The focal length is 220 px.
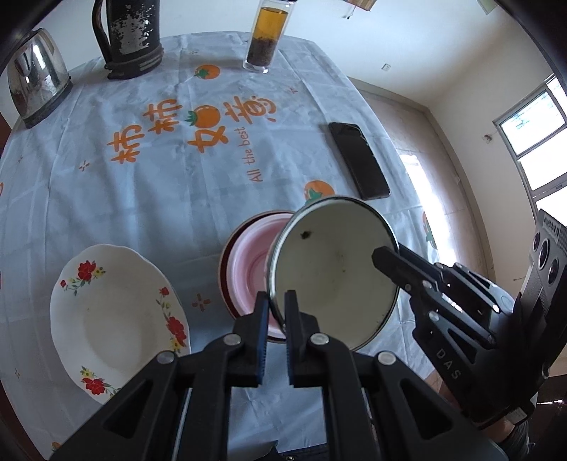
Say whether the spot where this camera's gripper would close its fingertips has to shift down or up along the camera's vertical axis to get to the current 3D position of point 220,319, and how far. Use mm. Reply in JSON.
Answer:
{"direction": "down", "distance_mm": 51}

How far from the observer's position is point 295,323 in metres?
0.089

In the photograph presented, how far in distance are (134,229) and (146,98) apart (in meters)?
0.251

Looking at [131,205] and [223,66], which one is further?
[223,66]

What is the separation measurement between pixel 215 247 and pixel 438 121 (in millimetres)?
3527

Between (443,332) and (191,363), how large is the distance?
118mm

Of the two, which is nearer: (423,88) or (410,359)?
(410,359)

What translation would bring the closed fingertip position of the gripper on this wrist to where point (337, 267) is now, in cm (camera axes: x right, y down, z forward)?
(4.9, -1.5, 3.9)

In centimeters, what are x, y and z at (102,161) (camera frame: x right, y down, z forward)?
(-25.6, -11.9, 22.4)

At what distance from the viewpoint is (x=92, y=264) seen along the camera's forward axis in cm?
16.6

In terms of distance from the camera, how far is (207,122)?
0.939 feet

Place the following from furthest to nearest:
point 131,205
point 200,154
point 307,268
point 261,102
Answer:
point 261,102
point 200,154
point 131,205
point 307,268

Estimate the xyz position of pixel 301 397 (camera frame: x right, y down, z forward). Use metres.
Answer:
(0.031, 0.198, 0.224)

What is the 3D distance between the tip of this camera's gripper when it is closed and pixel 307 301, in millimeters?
43

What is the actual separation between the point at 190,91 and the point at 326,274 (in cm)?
37.5

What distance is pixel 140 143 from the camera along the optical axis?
248 mm

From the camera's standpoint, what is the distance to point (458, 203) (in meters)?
1.916

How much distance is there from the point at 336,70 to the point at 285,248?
0.568 metres

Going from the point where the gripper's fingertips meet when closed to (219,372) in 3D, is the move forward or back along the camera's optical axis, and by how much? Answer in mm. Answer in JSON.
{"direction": "back", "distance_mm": 70}

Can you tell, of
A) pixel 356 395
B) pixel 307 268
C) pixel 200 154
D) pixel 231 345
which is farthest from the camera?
pixel 200 154

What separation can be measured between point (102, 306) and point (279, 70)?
535 mm

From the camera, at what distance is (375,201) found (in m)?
0.335

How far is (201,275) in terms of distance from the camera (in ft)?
0.764

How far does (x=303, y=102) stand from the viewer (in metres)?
0.356

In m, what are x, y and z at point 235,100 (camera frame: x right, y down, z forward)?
(-0.072, -0.245, 0.313)

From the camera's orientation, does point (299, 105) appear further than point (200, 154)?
Yes

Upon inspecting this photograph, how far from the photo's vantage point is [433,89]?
1787 millimetres
